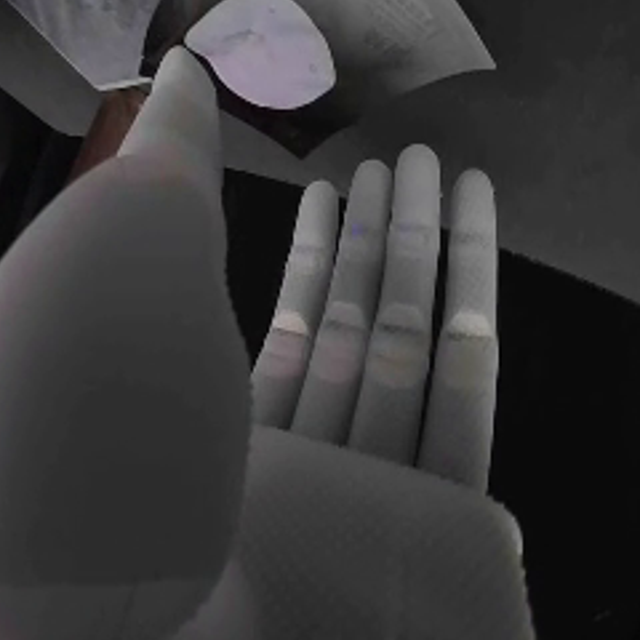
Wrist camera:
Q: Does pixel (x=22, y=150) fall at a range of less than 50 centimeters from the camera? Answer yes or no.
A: no
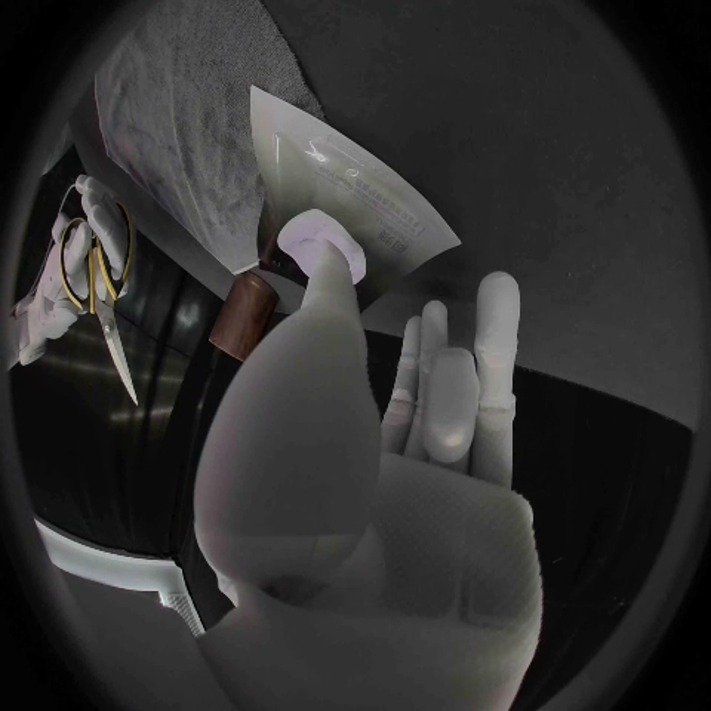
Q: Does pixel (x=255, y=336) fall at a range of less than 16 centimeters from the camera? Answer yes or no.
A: no
